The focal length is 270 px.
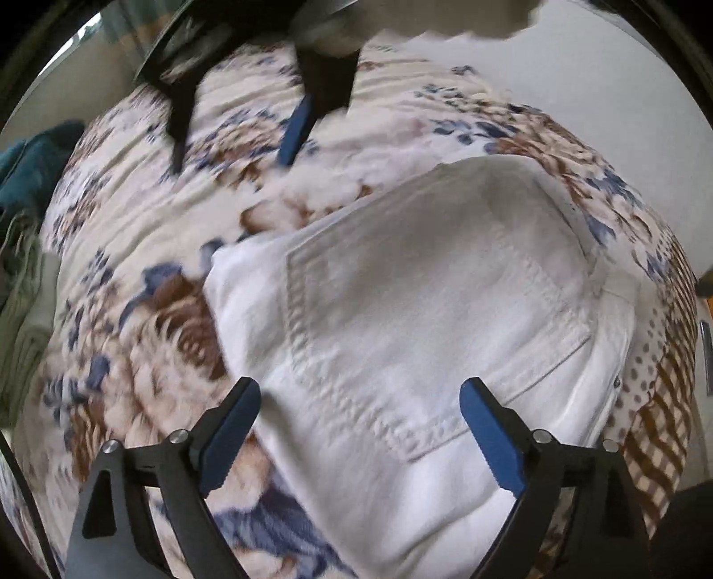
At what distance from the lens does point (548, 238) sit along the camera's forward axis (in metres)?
0.141

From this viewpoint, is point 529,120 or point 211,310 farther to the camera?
point 529,120

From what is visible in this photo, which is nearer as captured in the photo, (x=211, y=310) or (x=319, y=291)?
(x=319, y=291)

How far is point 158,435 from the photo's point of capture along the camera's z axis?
16.2cm

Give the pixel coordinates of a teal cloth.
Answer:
[31,165]

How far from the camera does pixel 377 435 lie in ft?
0.379

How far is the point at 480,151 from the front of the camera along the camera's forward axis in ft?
0.815

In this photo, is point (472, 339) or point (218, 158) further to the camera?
point (218, 158)

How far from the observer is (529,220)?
14.5 cm

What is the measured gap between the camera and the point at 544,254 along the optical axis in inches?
5.43

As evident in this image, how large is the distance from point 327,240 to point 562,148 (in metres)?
0.402

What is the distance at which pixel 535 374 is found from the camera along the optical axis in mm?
117

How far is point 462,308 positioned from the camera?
13.2 cm

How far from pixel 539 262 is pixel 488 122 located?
0.895ft

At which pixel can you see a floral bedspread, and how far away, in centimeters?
(134, 250), 23.1 centimeters

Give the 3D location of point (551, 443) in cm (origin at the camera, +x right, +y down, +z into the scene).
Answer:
(6.3, 4.4, 6.3)

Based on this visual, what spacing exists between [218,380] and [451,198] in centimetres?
20.1

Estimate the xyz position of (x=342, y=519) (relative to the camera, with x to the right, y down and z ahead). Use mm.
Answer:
(-6, 104, 103)

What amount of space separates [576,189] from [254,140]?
0.399 metres
